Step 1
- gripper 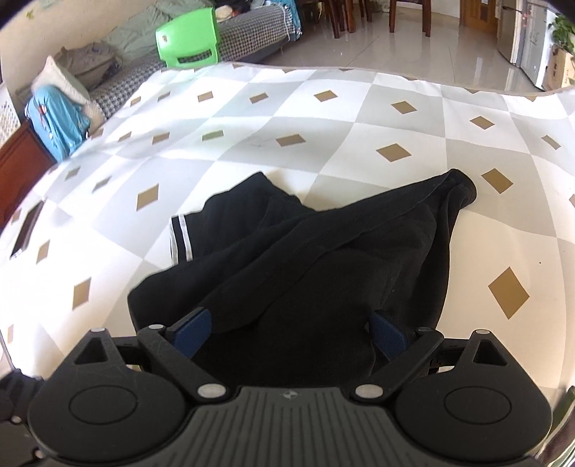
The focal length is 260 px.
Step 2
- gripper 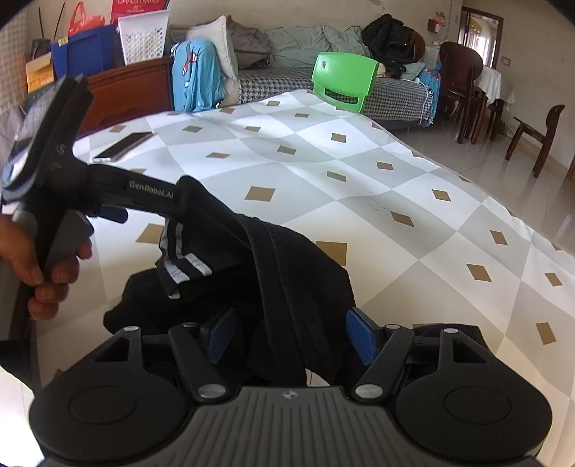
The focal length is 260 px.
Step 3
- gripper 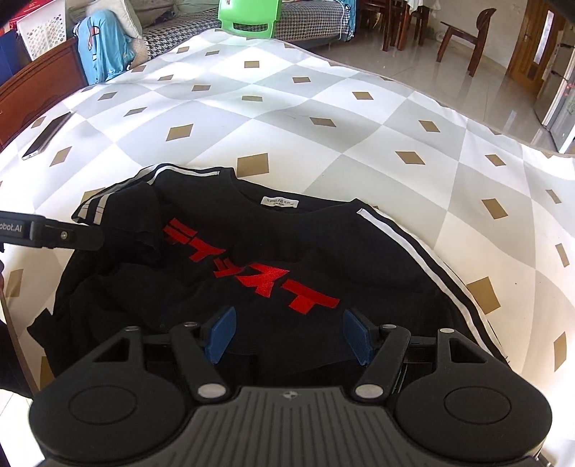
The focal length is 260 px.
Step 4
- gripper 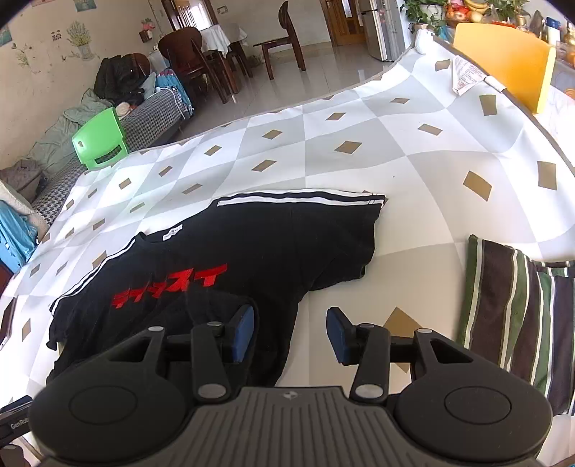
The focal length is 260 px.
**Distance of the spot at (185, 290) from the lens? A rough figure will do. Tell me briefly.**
Estimated at 305 mm.

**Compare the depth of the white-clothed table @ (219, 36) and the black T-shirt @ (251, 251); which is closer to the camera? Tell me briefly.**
The black T-shirt is nearer.

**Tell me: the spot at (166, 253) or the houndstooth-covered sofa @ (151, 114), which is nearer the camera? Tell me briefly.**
That would be the spot at (166, 253).

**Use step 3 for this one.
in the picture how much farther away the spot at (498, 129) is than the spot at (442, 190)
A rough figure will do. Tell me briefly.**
The spot at (498, 129) sits 757 mm further back.

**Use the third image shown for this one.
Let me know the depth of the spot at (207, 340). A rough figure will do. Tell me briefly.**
Around 91 mm.

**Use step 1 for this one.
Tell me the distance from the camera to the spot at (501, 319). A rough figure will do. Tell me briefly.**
It's roughly 189 mm from the lens.

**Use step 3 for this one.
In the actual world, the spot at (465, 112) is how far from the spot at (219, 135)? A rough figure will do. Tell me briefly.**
Straight line: 1527 mm.

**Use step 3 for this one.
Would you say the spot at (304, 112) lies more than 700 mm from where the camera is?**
No.

